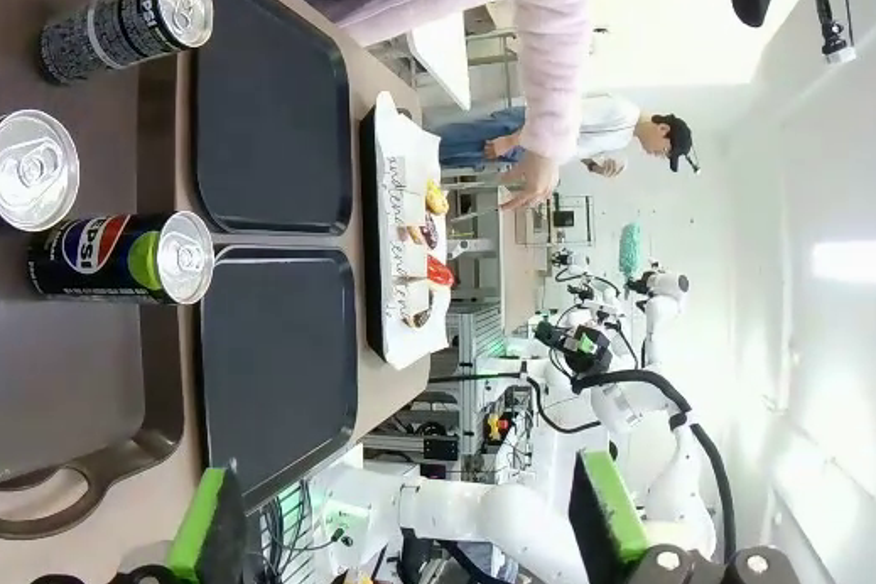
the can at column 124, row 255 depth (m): 0.307
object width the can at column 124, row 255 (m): 0.044
